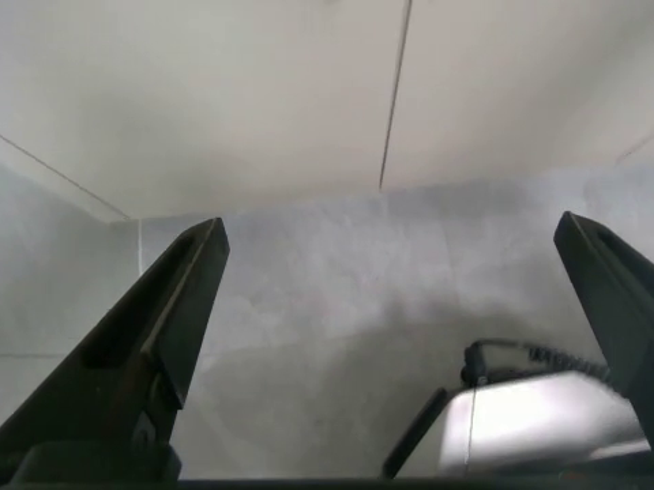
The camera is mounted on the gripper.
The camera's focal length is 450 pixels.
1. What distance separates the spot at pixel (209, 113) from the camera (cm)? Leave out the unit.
43.6
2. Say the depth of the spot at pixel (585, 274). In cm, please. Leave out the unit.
11.0
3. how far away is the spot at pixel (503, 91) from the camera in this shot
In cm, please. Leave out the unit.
46.6
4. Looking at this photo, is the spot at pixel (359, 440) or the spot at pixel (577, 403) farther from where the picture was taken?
spot at pixel (359, 440)
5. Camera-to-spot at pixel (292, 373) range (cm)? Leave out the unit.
74.9
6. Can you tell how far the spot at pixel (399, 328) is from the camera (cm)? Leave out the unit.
76.1
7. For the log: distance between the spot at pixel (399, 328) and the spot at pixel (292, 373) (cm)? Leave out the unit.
19.7
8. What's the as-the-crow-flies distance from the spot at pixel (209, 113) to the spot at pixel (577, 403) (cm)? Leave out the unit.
51.5
